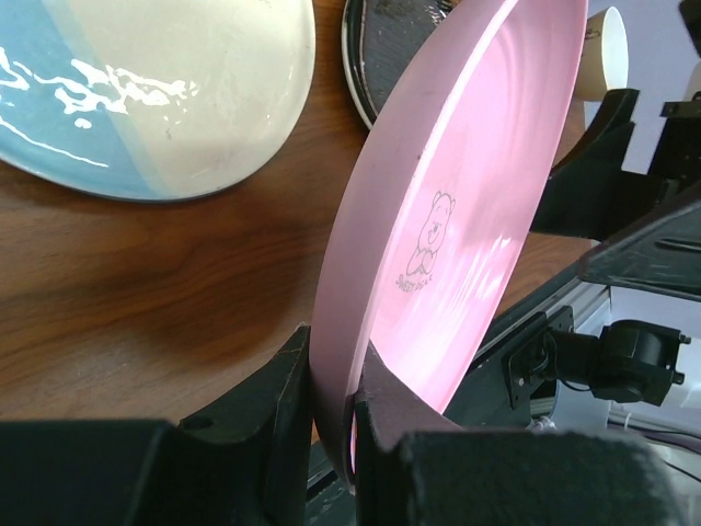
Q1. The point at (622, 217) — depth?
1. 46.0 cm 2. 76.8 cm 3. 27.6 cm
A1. 3

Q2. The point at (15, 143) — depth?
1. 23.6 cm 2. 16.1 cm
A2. 2

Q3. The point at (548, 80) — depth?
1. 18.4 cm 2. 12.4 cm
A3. 1

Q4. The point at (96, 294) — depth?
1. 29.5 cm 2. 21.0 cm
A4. 2

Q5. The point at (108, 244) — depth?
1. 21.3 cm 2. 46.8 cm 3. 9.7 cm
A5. 1

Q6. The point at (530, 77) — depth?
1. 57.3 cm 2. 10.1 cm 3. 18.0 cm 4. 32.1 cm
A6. 3

